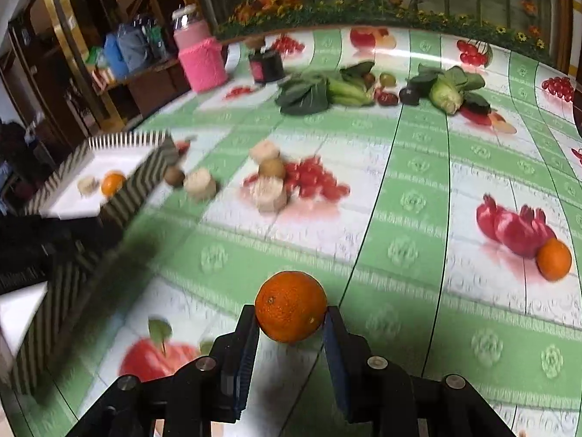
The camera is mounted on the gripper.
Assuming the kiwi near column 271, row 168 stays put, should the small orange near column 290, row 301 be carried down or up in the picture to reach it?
Up.
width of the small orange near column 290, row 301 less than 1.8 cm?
No.
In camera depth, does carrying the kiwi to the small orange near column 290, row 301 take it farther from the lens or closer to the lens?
Closer.
